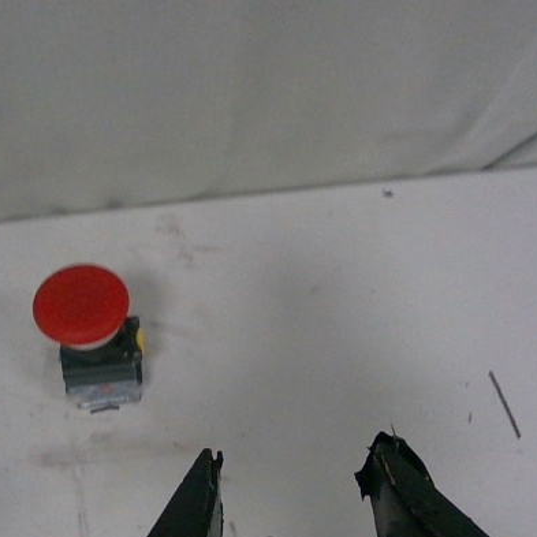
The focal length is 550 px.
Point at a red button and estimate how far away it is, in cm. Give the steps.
Location: (82, 304)
Opposite edges: (33, 305), (129, 305)
Span in the image = 129 − 33 = 96 px
True span ≈ 3.8 cm
Depth = focal length × true span ÷ span in the image = 550 × 3.8 ÷ 96 = 21.8 cm
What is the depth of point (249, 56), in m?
0.246
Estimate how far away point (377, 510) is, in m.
0.096
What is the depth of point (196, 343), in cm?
30.0
